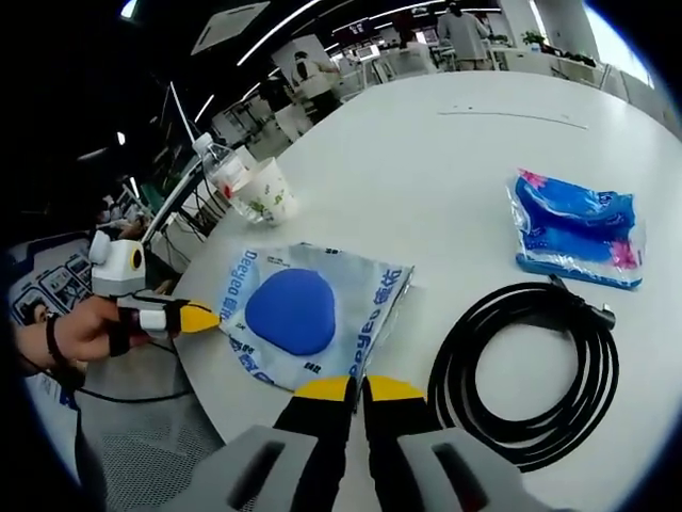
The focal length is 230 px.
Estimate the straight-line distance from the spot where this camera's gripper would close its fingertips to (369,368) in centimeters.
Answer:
1.8

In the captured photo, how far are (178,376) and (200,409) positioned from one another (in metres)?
0.084

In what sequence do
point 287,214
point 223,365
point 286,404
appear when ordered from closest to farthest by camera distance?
point 286,404
point 223,365
point 287,214

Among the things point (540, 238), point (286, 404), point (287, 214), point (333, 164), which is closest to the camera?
point (540, 238)

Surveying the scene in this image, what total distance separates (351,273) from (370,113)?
50.2 centimetres

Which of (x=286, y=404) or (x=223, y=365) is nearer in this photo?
(x=286, y=404)

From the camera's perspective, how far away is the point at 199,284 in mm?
341

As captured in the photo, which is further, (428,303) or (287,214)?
(287,214)

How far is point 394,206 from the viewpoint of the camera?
224 mm

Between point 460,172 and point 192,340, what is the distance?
0.414m

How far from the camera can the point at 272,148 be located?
3738 mm

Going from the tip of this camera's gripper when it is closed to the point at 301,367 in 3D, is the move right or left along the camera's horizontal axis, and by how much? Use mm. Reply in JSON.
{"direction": "left", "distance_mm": 50}

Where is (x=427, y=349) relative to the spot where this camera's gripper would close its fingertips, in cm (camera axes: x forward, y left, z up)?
(0.4, -3.7, 0.3)

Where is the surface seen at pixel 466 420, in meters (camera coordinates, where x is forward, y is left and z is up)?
(0.088, -0.061, -0.082)

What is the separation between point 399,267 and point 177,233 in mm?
1739

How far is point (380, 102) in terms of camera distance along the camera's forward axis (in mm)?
519

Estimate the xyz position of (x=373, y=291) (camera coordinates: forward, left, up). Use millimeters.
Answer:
(163, -16, -18)

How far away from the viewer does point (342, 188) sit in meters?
0.291

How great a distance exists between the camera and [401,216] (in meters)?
0.211

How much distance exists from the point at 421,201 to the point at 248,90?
18.152 feet

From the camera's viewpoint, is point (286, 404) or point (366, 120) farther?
point (366, 120)

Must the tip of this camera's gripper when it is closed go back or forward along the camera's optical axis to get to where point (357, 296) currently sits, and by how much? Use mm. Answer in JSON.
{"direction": "forward", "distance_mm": 41}

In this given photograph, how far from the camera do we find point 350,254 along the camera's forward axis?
188mm

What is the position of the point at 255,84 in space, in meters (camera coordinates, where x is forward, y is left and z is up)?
(3.388, 2.137, 4.031)

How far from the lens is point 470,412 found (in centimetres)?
9.1

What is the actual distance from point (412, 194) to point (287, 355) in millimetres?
196

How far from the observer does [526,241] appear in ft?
0.414
